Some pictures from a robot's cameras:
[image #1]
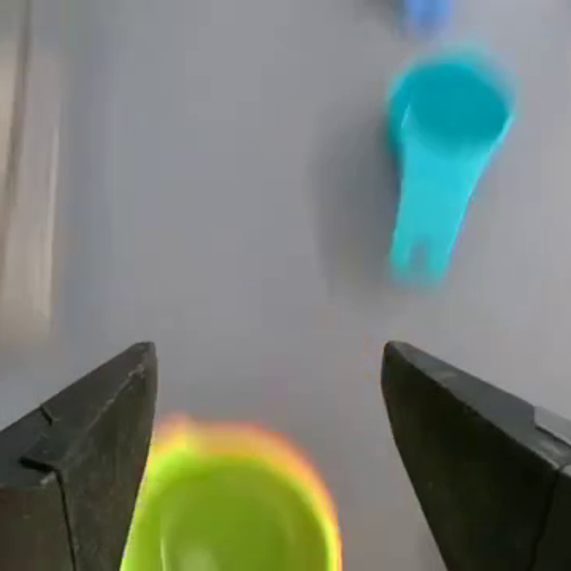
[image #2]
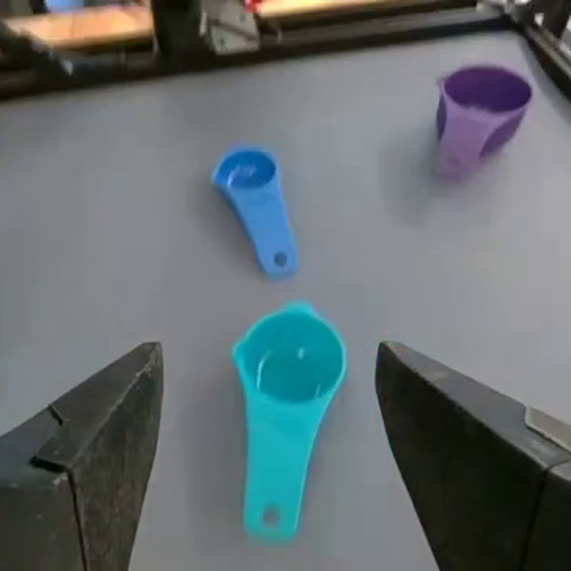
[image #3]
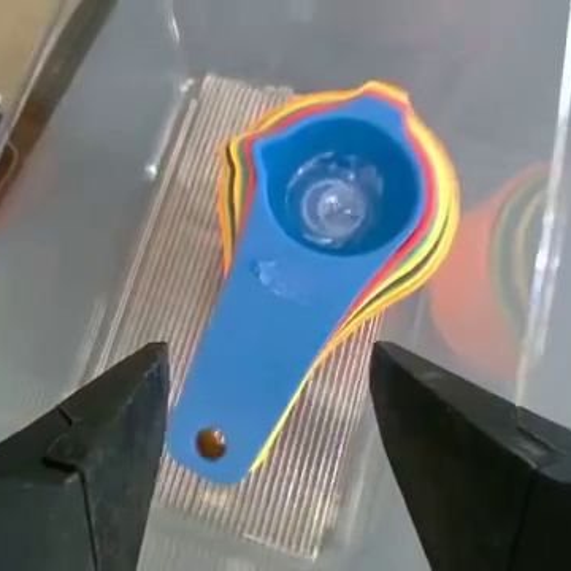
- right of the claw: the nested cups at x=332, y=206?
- Yep
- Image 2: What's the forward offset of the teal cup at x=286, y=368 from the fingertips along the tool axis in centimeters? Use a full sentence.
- Counting only the direction the gripper points, the teal cup at x=286, y=368 is ahead of the jaw tips by 21.0 cm.
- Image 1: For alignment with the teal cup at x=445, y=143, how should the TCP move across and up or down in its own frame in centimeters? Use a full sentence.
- Pointing the fingers straight at the teal cup at x=445, y=143 calls for a shift of 10.3 cm to the right and 3.0 cm up.
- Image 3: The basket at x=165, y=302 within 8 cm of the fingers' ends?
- Nope
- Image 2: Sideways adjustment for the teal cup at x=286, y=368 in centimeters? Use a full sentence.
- In the left-right direction, the teal cup at x=286, y=368 is displaced from the claw by 2.4 cm to the right.
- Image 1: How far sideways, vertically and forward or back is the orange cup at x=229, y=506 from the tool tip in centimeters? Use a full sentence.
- Along the gripper's own axes, the orange cup at x=229, y=506 is offset from the fingertips by 1.3 cm to the left, 10.2 cm down and 7.0 cm forward.
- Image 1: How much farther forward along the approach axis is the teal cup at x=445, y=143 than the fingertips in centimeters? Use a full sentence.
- Moving straight along its axis, the tool tip reaches the level of the teal cup at x=445, y=143 after 19.1 cm.
